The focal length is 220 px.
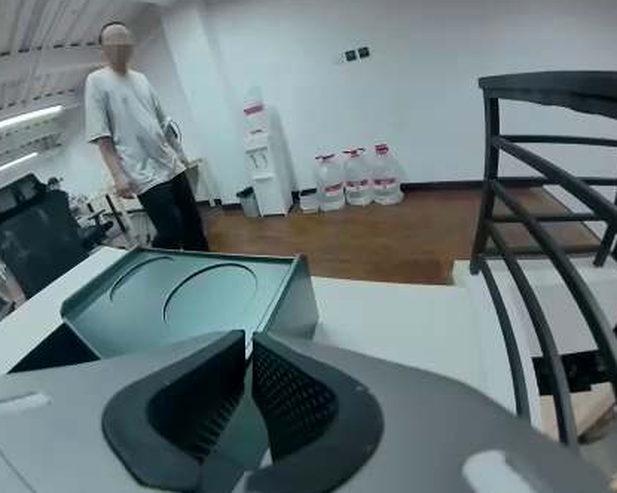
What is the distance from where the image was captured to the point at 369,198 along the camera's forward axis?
6.937 feet

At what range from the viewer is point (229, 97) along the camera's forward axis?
1.990m

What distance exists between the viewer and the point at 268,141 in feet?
6.189

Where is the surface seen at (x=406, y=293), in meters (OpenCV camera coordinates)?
(0.099, 0.047, 0.228)

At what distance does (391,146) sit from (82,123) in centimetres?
496.2

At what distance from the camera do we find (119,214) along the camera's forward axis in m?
2.758

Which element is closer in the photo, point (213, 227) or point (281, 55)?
point (281, 55)

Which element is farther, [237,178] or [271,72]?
[237,178]

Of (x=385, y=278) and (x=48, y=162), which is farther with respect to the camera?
(x=48, y=162)

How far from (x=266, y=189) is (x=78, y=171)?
14.732 ft

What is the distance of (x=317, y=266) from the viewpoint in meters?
1.551

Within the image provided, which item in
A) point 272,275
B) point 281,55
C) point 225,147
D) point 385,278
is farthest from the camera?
point 225,147

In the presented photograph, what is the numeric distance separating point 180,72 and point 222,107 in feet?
2.305

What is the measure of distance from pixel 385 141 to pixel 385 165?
24.4cm

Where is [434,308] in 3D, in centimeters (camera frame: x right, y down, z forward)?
(11.9, 5.8, 20.7)

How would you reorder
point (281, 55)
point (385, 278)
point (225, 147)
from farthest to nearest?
1. point (225, 147)
2. point (281, 55)
3. point (385, 278)

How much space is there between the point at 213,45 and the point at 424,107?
2180mm

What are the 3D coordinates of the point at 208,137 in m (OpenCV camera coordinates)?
(-1.095, -1.263, 2.202)

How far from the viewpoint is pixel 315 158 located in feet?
6.832

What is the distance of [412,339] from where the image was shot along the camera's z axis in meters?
0.186

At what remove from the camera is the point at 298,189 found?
7.938 ft

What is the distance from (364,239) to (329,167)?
2.563ft

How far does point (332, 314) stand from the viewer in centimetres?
22.1
